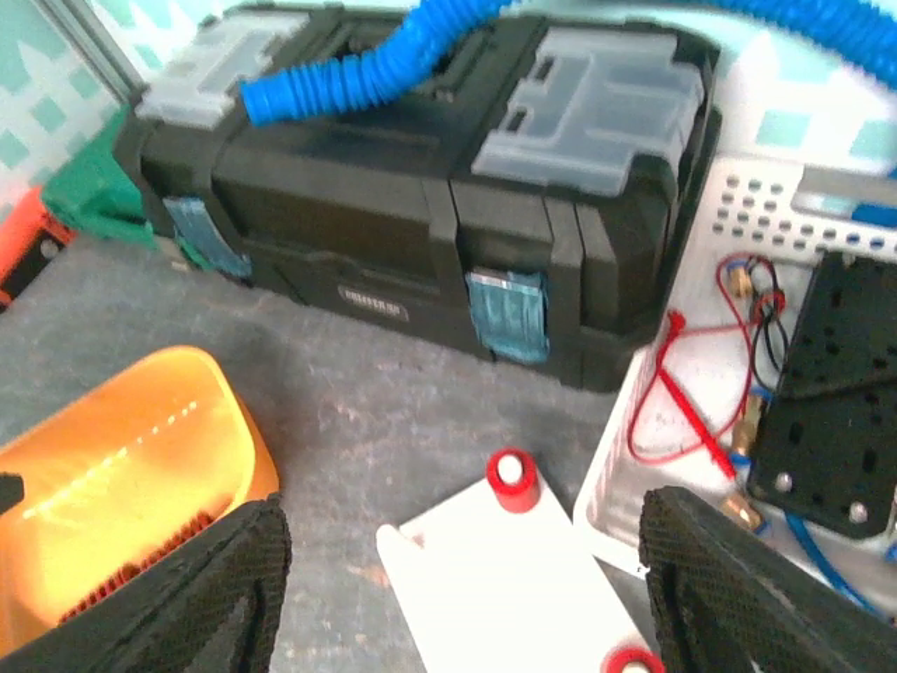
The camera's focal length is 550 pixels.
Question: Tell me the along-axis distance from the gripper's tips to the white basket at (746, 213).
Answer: About 13.5 in.

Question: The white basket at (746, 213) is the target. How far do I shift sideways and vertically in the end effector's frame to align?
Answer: You'd move 8.8 in right and 1.2 in down.

